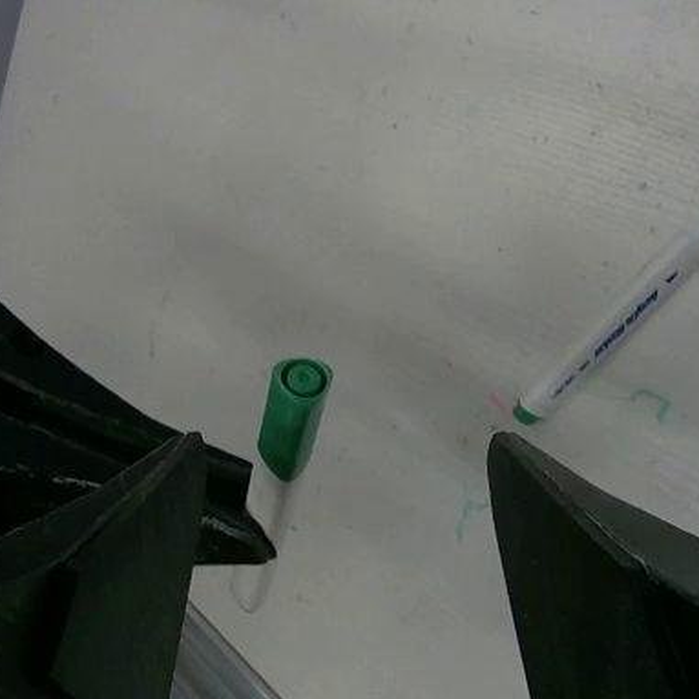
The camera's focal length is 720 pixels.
Can you tell whether the green cap @ (298,384) is broader than 2.2 cm? Answer yes or no. Answer: No
For this image, determine the depth of the pen @ (685,254). Report lengths in centimeters. Answer: 25.0 cm
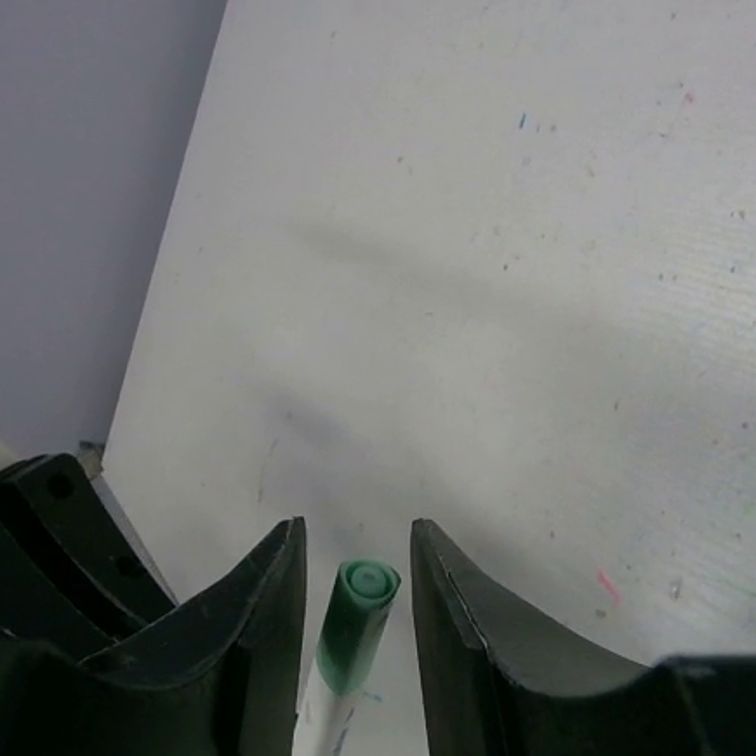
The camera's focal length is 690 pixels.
For this image, determine the depth of the green cap @ (367,586). Report lengths in centimeters. Answer: 12.9 cm
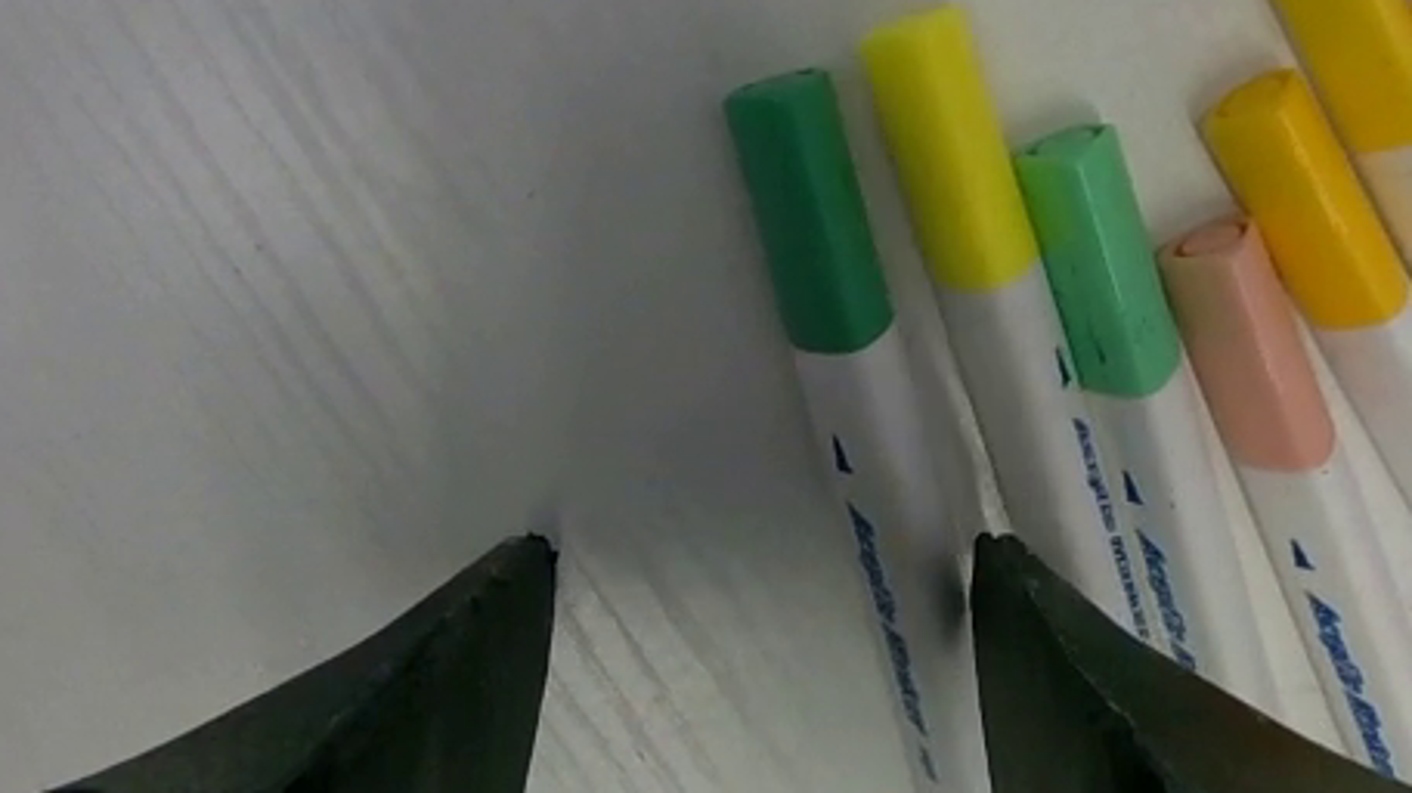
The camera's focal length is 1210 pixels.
For this image, determine the depth of the green cap @ (784,125). Report lengths in centimeters. Answer: 13.1 cm
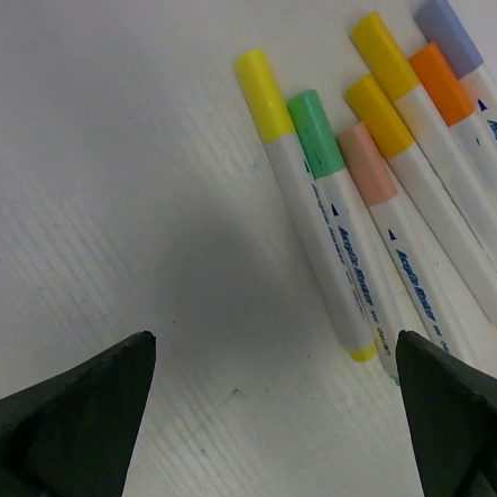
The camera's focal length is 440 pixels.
For this image, determine the depth of the yellow cap @ (261,92). Report lengths in centimeters. Answer: 15.5 cm
